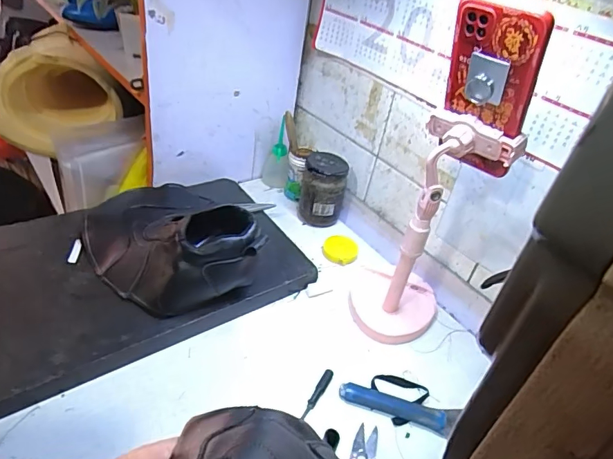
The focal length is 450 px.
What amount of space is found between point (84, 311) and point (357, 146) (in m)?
0.429

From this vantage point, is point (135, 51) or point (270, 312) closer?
point (270, 312)

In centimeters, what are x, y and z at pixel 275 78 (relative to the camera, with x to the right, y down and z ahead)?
(-4.8, -23.6, 70.0)

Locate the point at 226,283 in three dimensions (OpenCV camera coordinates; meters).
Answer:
(-0.088, 0.059, 0.495)

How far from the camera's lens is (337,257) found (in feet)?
2.106

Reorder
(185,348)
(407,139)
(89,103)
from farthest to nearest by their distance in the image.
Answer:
(89,103) > (407,139) > (185,348)

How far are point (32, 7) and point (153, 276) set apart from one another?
1.327m

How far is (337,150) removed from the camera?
71.1 centimetres

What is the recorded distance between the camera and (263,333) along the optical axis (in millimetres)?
525

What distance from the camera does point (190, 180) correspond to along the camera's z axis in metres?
0.704

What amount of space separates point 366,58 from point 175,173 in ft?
1.070

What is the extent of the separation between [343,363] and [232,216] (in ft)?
0.700

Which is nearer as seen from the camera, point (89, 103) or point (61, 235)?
point (61, 235)

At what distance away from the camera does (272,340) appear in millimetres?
516

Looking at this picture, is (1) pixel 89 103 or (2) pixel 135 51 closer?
(2) pixel 135 51

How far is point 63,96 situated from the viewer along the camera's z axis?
855mm

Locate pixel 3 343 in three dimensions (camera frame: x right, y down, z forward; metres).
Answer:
(-0.297, 0.112, 0.439)

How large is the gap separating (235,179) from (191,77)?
192mm

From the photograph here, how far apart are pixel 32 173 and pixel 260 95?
2.429 feet

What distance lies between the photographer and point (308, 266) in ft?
1.951

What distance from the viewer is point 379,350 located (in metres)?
0.528

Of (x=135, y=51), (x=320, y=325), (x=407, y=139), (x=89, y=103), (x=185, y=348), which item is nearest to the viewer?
(x=185, y=348)

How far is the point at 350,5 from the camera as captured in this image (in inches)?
24.24
